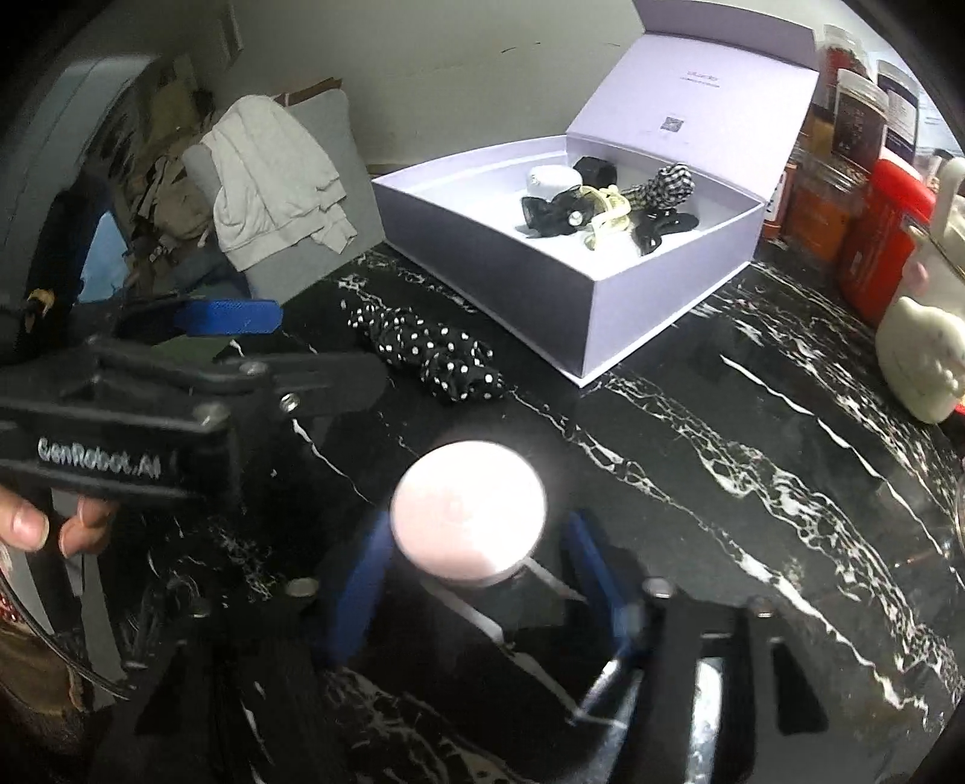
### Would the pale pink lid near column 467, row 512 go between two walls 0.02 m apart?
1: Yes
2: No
2: No

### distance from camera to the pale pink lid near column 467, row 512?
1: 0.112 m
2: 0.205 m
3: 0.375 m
1: 0.112 m

